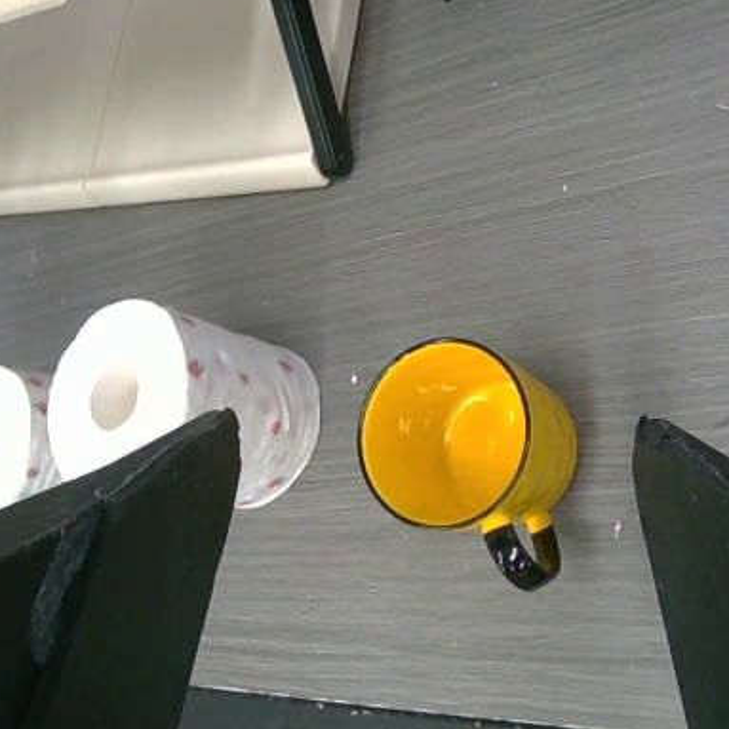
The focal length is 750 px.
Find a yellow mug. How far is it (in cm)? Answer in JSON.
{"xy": [465, 440], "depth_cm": 41.2}
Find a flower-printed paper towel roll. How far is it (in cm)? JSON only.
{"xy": [143, 368], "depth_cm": 39.0}
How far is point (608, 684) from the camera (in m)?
0.364
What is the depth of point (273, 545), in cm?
46.9
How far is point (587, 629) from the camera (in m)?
0.374
